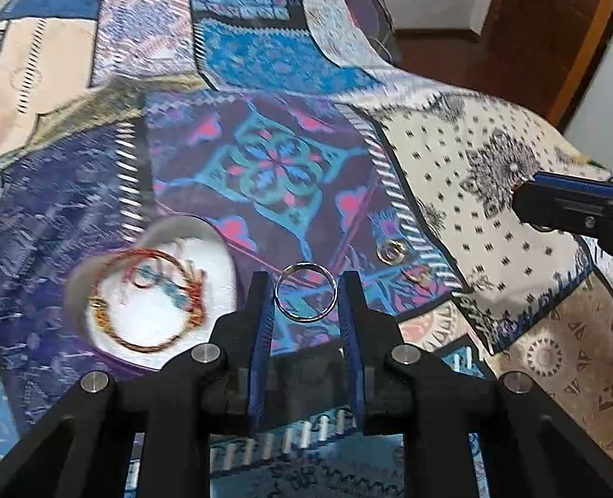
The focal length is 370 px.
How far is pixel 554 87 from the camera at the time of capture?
1406mm

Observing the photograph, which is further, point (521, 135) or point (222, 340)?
point (521, 135)

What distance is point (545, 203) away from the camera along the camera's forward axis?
0.433 feet

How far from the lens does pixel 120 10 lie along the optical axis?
48.7cm

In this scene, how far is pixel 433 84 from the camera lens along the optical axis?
1.614 ft

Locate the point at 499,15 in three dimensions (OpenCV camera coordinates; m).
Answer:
(1.120, -1.288, 1.588)

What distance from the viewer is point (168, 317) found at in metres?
0.180

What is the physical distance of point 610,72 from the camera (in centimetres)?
76.8

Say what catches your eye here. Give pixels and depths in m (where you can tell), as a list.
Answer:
- patchwork bedspread (499, 165): 0.304 m
- plain silver ring (305, 292)
- heart-shaped purple tin (162, 290): 0.189 m

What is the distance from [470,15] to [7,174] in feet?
7.847

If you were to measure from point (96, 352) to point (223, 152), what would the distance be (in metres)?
0.173

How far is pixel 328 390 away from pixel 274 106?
0.790ft

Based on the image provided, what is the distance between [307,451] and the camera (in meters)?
0.170

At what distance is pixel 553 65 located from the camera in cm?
137.5

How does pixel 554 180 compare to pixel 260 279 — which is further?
pixel 554 180

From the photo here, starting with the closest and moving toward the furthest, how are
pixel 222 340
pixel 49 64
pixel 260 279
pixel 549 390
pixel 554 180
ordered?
pixel 222 340
pixel 260 279
pixel 554 180
pixel 549 390
pixel 49 64

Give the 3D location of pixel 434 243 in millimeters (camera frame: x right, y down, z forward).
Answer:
(101, -3, 280)

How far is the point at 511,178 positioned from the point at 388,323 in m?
0.263
